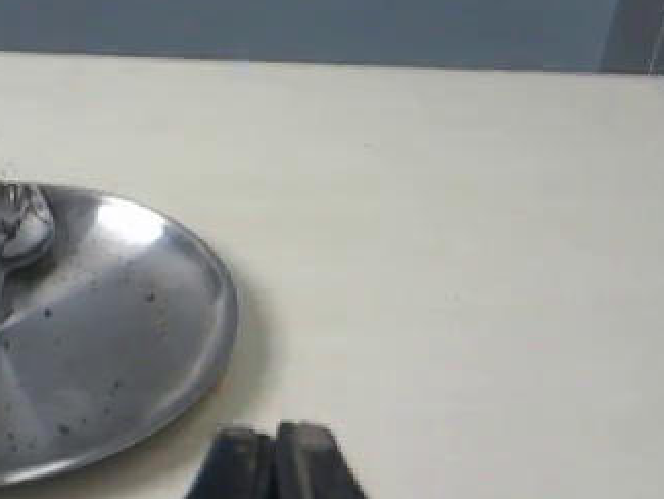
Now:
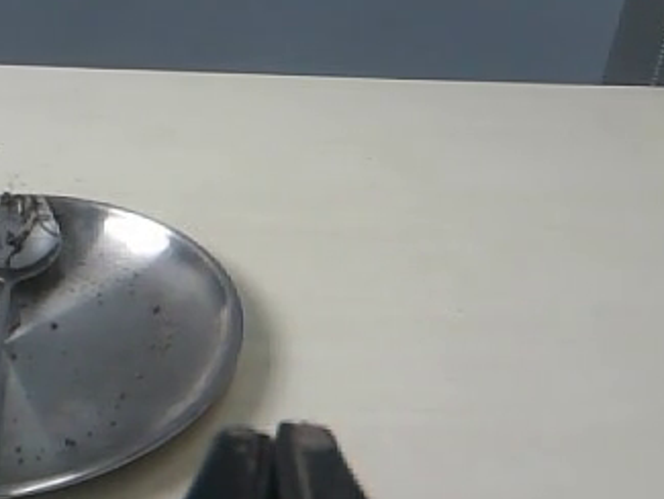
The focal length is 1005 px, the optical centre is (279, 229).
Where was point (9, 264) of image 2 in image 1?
[2, 253]
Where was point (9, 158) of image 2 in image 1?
[2, 146]
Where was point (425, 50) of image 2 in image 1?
[422, 40]
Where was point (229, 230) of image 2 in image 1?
[225, 218]
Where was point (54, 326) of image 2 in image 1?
[47, 313]
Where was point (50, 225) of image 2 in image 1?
[42, 214]
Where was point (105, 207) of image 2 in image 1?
[98, 195]
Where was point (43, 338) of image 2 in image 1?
[37, 326]
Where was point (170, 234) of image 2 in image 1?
[165, 222]
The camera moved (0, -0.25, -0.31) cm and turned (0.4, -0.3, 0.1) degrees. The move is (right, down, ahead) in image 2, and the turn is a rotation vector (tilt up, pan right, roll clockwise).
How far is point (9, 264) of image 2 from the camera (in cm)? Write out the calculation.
Same point in image 1: (2, 253)
Lens distortion: small
Corrected for the turn = (2, 253) rotated by (-0.4, 0.3, -0.1) degrees = (8, 260)
Parallax in y = 260 - 264 = -4 px, too small to triangulate
Estimated depth ≈ 45.5 cm
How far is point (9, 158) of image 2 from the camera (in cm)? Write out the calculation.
Same point in image 1: (2, 146)
Lens distortion: small
Corrected for the turn = (2, 146) rotated by (-0.4, 0.3, -0.1) degrees = (8, 154)
Parallax in y = 154 - 158 = -4 px, too small to triangulate
Estimated depth ≈ 56.3 cm
